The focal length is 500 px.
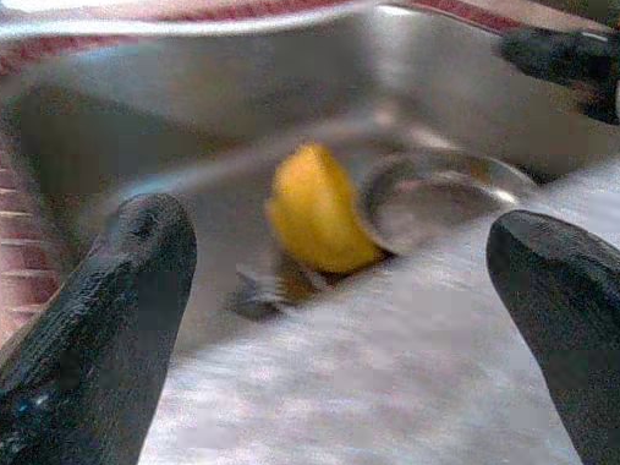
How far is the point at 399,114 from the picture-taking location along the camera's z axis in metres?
0.548

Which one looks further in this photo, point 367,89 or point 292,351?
point 367,89

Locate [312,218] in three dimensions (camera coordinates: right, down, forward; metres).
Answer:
(0.003, -0.011, 0.389)

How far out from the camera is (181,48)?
1.302 ft

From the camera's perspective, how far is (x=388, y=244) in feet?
1.327

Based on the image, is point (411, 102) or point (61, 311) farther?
point (411, 102)

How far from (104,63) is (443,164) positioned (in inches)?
13.41

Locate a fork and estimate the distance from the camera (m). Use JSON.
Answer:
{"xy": [259, 286], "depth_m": 0.393}

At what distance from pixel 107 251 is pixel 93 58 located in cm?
34.3

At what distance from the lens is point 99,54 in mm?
366

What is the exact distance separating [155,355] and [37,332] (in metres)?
0.022

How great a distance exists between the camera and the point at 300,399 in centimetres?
12.1

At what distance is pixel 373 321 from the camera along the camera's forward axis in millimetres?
138

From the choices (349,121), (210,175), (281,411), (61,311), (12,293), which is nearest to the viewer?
(61,311)

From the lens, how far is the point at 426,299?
144 millimetres

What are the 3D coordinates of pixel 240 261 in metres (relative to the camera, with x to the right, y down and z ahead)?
(-0.057, 0.024, 0.411)

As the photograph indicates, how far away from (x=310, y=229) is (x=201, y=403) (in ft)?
0.888

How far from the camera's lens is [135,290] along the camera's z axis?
0.073m
